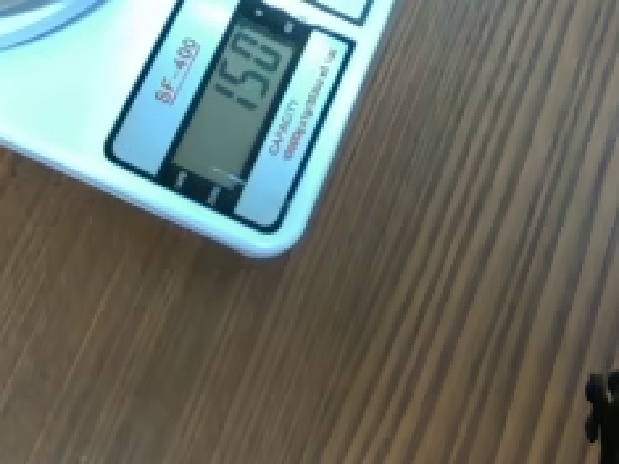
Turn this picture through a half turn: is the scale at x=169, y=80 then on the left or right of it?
Right
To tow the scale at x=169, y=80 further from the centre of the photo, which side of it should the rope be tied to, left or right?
Left
